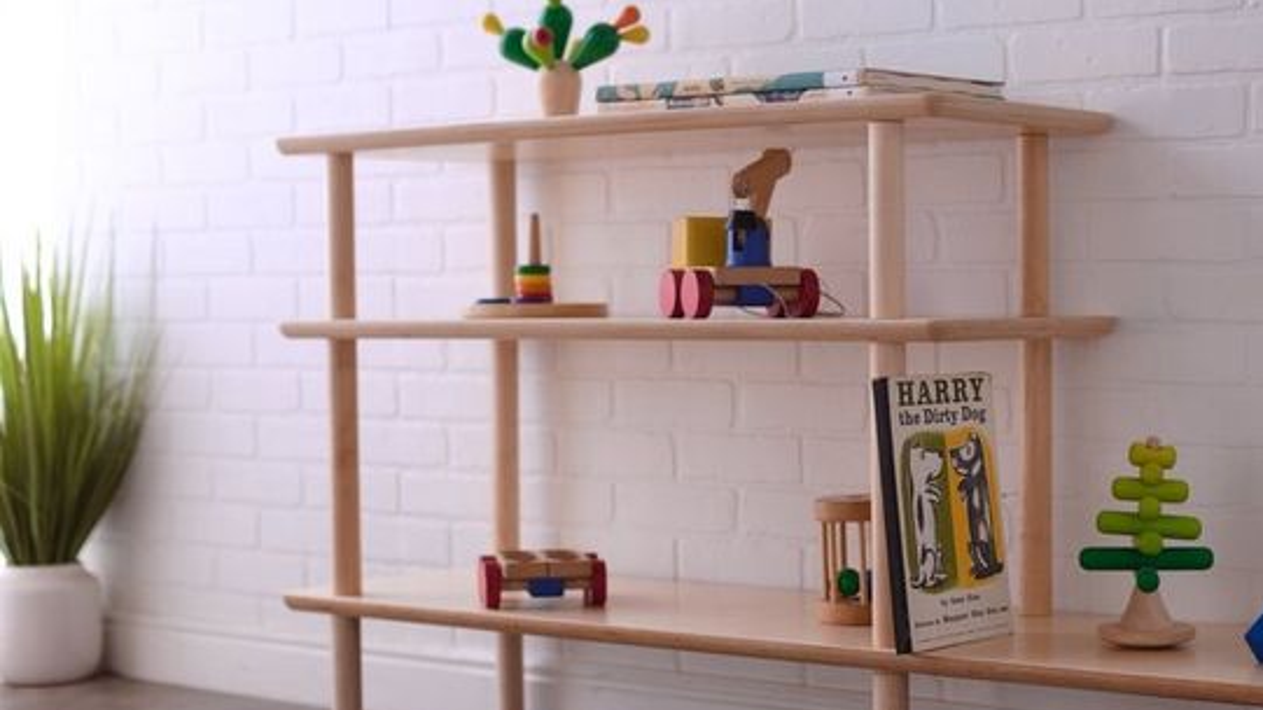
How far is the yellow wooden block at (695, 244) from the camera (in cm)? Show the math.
Opposite edges: (671, 241), (726, 241)
True size: about 8.1 cm
Size in the image = 726 - 671 = 55 px
Focal length: about 2360 px
Distance = focal length * true size / size in the image = 2360 * 8.1 / 55 = 347.6 cm
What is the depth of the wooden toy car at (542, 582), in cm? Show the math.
Opposite edges: (477, 579), (607, 578)
True size: about 19.8 cm
Size in the image = sqrt((607 - 477)^2 + (579 - 578)^2) = 130 px
Distance = focal length * true size / size in the image = 2360 * 19.8 / 130 = 359.4 cm
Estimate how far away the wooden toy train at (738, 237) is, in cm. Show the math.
Opposite edges: (772, 149), (772, 317)
True size: about 24.0 cm
Size in the image = 317 - 149 = 168 px
Distance = focal length * true size / size in the image = 2360 * 24.0 / 168 = 337.1 cm
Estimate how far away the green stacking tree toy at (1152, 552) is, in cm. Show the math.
Opposite edges: (1129, 445), (1190, 641)
True size: about 27.0 cm
Size in the image = sqrt((1190 - 1129)^2 + (641 - 445)^2) = 205 px
Distance = focal length * true size / size in the image = 2360 * 27.0 / 205 = 310.8 cm
